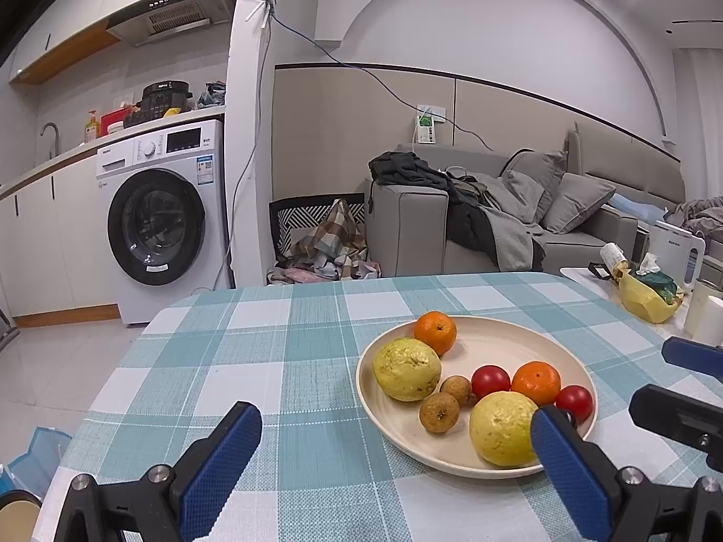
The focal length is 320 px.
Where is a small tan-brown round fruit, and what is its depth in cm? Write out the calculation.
Position in the image: (440, 409)
Endpoints: (423, 426), (455, 399)
Span in pixels = √((455 - 423)² + (426 - 399)²) = 42 px
Real span ≈ 2.8 cm
Depth = focal length × real span / span in pixels = 320 × 2.8 / 42 = 21.3 cm
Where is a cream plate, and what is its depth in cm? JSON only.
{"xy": [484, 340], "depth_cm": 32.6}
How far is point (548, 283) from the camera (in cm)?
51.6
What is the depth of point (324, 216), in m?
1.684
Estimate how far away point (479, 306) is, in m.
0.424
